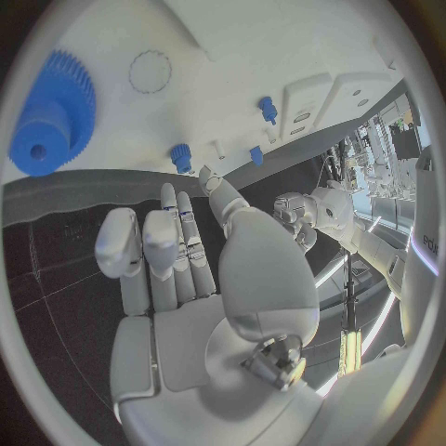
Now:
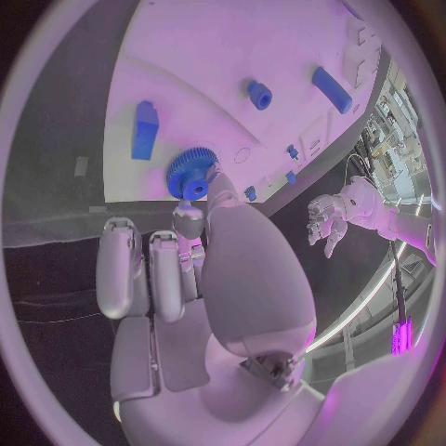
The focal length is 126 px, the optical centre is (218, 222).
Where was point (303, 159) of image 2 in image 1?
[279, 133]
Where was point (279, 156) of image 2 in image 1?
[245, 112]
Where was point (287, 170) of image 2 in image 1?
[253, 143]
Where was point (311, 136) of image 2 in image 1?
[304, 99]
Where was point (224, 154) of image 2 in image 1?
[102, 70]
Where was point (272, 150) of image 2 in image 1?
[231, 89]
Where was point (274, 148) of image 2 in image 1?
[236, 86]
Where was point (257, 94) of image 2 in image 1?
moved
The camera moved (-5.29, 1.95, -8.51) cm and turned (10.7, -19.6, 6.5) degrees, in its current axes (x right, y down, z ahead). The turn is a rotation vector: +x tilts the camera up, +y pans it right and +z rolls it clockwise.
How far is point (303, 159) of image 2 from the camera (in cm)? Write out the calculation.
In image 1: (279, 133)
Lens distortion: too large to triangulate
Depth by eye ≈ 23.7 cm
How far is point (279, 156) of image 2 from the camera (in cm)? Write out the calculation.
In image 1: (245, 112)
Lens distortion: too large to triangulate
Depth by eye ≈ 19.0 cm
